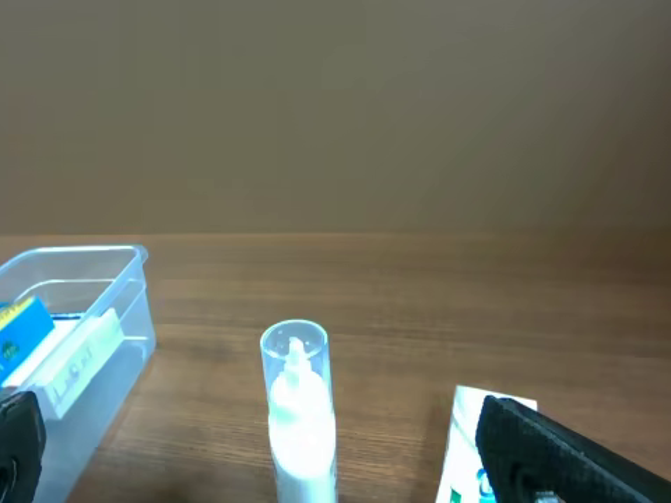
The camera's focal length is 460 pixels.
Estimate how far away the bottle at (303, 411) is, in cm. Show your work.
True size ≈ 2.9 cm
Endpoints: (268, 415), (332, 409)
Apparent size = √((332 − 268)² + (415 − 409)²) = 64 px
Depth = focal length × true size ÷ apparent size = 460 × 2.9 ÷ 64 = 20.8 cm
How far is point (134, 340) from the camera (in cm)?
37.8
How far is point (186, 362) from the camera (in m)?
0.401
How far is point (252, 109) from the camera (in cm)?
56.2
